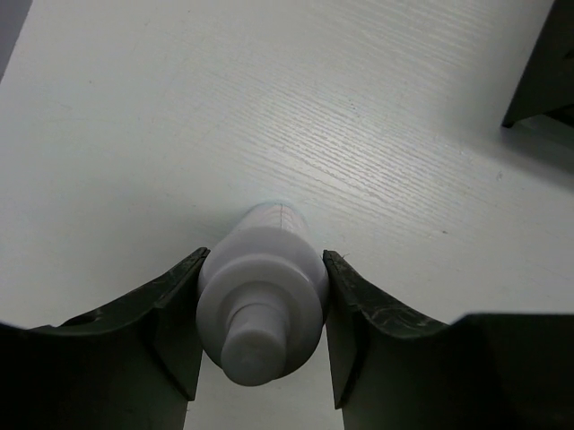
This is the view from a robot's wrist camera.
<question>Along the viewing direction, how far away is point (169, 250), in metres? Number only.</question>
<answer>0.232</answer>
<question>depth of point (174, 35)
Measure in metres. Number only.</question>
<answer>0.223</answer>
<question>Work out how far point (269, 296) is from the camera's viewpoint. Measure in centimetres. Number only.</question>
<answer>9.7</answer>
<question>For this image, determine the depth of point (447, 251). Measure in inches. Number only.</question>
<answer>9.1</answer>
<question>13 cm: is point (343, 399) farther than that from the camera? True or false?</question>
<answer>False.</answer>
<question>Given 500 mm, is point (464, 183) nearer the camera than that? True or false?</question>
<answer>True.</answer>
